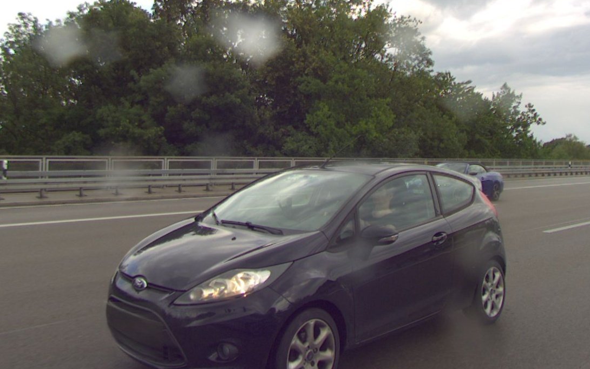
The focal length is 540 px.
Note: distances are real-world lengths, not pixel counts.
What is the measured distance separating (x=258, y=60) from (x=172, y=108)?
1204 cm

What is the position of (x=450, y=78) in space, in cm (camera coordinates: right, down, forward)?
(1342, -894, 4787)

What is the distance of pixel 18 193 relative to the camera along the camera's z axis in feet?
55.3

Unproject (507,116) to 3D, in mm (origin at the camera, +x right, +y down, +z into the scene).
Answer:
(19251, -6037, 50921)

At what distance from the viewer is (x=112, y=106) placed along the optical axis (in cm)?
3822

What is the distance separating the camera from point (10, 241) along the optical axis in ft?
29.1

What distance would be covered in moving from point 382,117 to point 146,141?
53.0ft

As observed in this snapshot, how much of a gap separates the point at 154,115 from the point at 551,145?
128 feet

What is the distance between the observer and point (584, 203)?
18756 millimetres

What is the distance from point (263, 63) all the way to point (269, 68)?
2.32 feet

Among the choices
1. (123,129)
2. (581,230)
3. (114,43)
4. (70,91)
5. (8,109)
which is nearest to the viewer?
(581,230)

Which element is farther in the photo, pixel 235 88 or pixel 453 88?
pixel 453 88

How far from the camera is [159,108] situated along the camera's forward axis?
39.3m

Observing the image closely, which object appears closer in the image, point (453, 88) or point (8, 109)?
point (8, 109)

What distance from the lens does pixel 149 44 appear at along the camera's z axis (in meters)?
40.0

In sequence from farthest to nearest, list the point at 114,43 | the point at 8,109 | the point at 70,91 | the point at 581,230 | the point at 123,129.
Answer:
the point at 70,91 > the point at 114,43 > the point at 8,109 > the point at 123,129 > the point at 581,230

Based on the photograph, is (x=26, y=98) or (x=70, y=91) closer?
(x=26, y=98)

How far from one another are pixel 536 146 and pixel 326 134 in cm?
2595

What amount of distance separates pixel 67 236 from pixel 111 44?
114 feet

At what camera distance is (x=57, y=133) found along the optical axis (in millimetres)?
41317

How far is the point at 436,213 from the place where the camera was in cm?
494

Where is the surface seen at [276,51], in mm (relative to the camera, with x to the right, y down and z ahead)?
(-1434, -9698, 40366)

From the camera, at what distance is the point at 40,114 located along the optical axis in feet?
125
